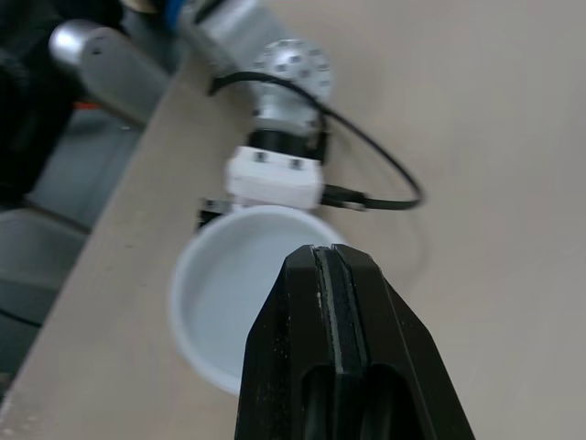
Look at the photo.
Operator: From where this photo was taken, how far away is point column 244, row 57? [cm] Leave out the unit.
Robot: 23.7
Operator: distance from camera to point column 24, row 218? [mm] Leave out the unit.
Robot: 369
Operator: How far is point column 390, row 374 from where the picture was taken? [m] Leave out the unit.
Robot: 0.058
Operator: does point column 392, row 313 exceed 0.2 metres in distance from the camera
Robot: No.
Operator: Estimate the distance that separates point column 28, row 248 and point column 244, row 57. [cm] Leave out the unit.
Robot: 32.3
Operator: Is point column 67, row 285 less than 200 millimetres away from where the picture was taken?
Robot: No.
